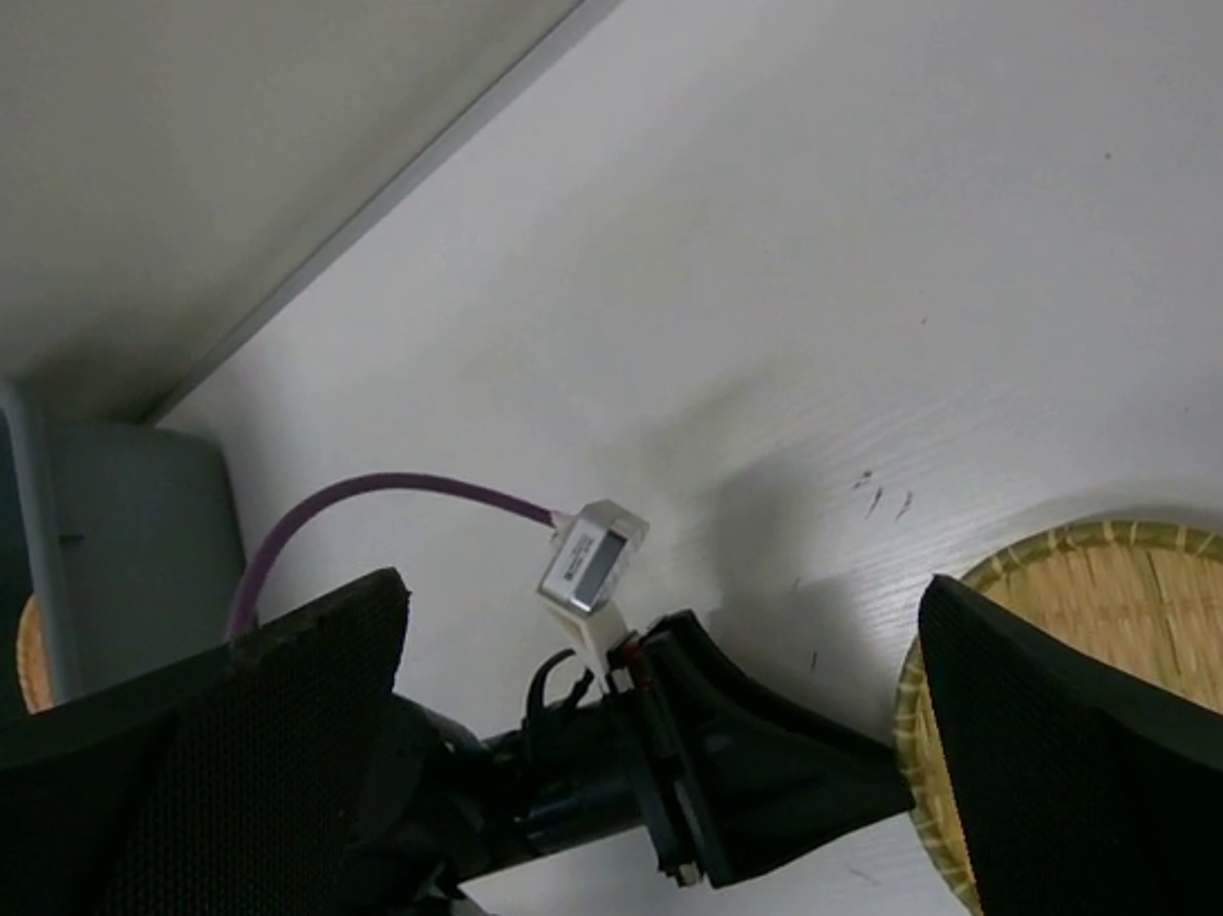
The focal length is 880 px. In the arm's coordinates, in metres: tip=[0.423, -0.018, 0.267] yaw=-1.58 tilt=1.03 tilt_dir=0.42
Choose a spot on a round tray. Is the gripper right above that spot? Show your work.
Round tray: pixel (1199, 614)
Where the gripper would land: (1019, 541)
Error right in the picture ≈ 0.062 m
Error up in the picture ≈ -0.024 m
Picture right, in the arm's axes = (cos(yaw), sin(yaw)) = (cos(-1.58), sin(-1.58)) = (-0.009, -1.000)
Picture up, in the arm's axes = (-sin(yaw), cos(yaw)) = (1.000, -0.009)
Move = error right · picture right + error up · picture up = 0.062 · (-0.009, -1.000) + (-0.024) · (1.000, -0.009) = (-0.025, -0.062) m
New position = tip + move = (0.423, -0.018) + (-0.025, -0.062) = (0.398, -0.080) m
Distance to move = √((-0.025)² + (-0.062)²) = 0.067 m
Lined up (within 0.02 m)? 0.067 ≥ 0.02, so no
